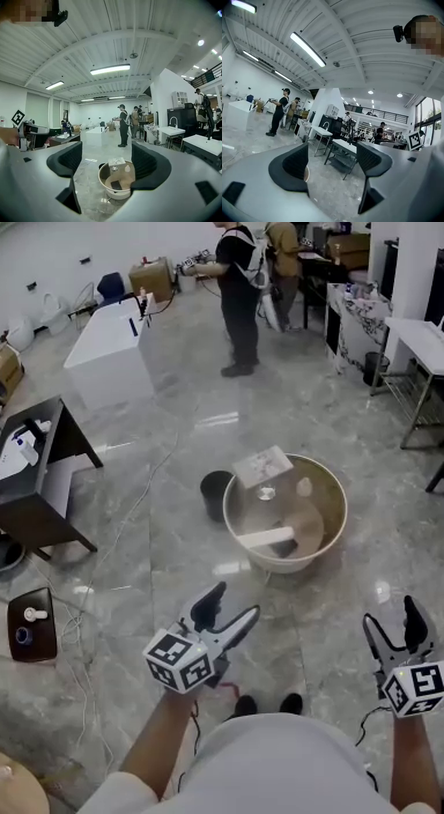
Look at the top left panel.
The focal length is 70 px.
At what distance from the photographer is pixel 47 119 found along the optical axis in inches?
125.95

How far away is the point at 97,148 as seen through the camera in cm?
236.2

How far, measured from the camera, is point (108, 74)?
8.406ft

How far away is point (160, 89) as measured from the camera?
2.041 meters

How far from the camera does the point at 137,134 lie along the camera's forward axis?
3.928 metres

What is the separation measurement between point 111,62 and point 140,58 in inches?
37.67

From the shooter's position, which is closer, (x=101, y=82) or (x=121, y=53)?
(x=121, y=53)

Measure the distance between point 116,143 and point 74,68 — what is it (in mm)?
3492

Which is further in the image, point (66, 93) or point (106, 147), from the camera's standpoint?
point (66, 93)

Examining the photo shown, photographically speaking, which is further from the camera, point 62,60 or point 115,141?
point 115,141

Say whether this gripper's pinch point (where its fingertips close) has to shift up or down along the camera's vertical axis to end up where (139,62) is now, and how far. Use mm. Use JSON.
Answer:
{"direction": "up", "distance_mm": 1675}

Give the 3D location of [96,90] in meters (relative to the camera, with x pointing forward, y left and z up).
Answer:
(4.261, 0.979, 1.376)

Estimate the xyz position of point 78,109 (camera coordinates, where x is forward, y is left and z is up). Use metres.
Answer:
(4.947, 2.661, 0.085)

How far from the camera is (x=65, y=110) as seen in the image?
4.440 m

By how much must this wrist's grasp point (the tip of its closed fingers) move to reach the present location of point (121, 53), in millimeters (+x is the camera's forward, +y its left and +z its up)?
(1370, -342, 1673)

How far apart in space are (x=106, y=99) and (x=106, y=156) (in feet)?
12.277

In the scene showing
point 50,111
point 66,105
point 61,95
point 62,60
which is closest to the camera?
point 62,60

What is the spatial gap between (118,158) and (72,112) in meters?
4.745

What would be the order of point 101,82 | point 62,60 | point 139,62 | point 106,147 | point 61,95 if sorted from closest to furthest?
point 62,60 < point 139,62 < point 106,147 < point 101,82 < point 61,95

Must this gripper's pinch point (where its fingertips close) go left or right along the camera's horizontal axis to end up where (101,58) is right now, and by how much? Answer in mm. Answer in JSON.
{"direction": "left", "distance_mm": 238}

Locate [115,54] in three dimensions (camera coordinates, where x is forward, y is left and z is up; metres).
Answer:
(1.512, -0.143, 1.601)

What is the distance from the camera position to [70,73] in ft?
6.810

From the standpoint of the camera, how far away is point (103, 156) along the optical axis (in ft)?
6.074

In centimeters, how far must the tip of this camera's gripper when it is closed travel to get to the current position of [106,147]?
273.4

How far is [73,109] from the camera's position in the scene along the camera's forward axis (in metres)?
4.699

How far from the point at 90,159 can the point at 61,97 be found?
4.936 meters

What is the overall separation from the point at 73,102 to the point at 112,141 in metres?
4.153
